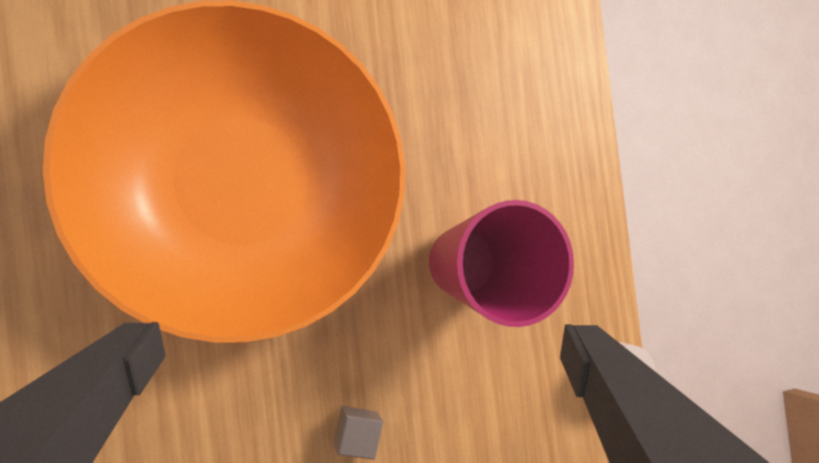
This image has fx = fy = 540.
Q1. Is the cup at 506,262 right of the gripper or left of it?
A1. right

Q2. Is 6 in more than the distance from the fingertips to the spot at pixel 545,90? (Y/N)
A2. N

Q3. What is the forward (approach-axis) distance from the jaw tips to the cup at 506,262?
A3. 205 mm

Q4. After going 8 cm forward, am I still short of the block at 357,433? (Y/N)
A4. Y

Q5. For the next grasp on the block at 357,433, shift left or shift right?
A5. left

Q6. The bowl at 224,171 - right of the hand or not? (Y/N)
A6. N

